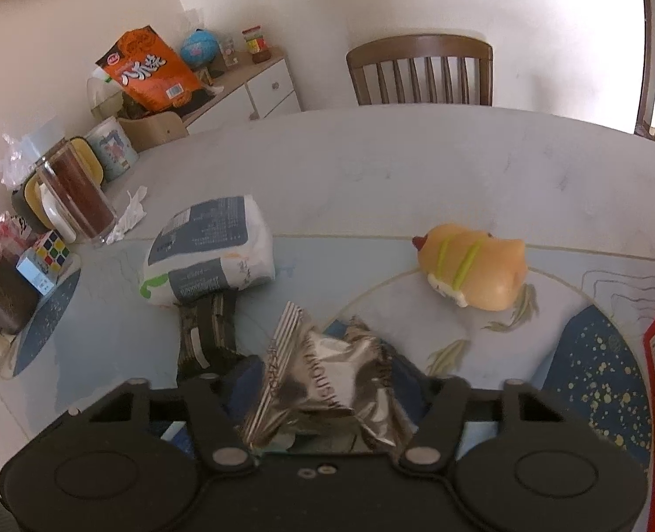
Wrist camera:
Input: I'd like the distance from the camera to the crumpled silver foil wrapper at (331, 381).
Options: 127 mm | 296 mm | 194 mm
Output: 127 mm
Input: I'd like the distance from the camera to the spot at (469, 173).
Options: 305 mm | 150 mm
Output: 305 mm
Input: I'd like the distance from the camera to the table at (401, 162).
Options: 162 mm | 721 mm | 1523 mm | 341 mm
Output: 341 mm
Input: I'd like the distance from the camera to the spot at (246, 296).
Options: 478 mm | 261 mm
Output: 261 mm
